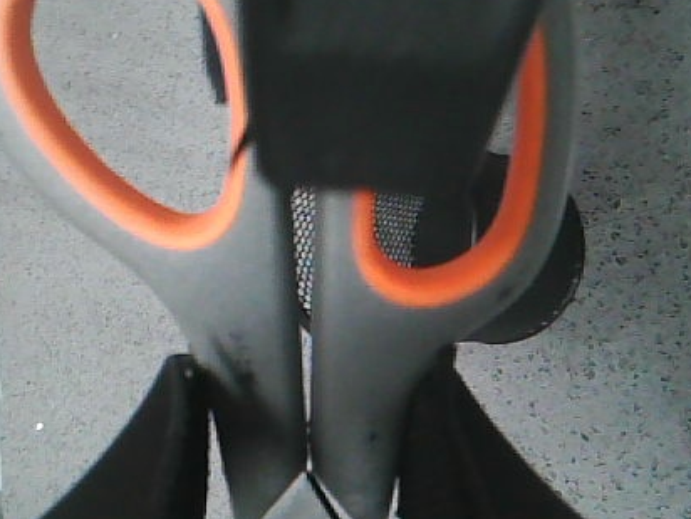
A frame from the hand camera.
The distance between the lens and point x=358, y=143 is 0.079 m.
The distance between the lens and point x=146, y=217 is 0.098 m.
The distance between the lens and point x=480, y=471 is 0.087 m.
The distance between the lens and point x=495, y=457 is 0.090 m.
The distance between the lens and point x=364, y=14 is 0.069 m.
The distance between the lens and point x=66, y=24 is 0.574 m.
